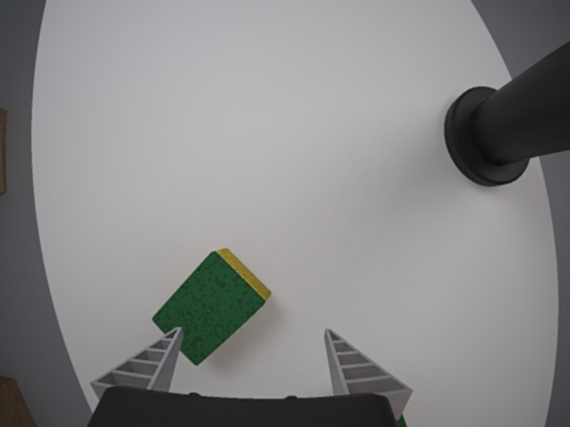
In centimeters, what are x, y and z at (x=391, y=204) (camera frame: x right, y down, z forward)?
(8.9, -0.8, 24.1)

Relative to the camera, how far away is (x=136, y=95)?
0.899ft

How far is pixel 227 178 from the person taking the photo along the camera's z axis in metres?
0.259

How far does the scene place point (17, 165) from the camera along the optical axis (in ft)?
4.517

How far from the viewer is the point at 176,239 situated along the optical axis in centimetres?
26.5

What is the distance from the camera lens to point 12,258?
137.3 centimetres

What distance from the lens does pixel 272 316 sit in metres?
0.252

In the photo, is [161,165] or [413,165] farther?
[161,165]

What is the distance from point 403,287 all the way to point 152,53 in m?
0.342

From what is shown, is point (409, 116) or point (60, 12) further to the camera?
point (60, 12)

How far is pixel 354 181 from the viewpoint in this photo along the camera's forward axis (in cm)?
24.6

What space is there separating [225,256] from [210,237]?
0.034 metres

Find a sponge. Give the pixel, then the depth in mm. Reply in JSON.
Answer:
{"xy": [212, 304], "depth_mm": 223}

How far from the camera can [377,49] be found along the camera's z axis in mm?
244

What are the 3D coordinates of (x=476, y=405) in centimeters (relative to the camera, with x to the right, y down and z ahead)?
(20.3, 19.7, 22.4)

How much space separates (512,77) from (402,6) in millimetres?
1307

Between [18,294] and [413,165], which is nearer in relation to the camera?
[413,165]

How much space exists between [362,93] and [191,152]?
0.537 feet
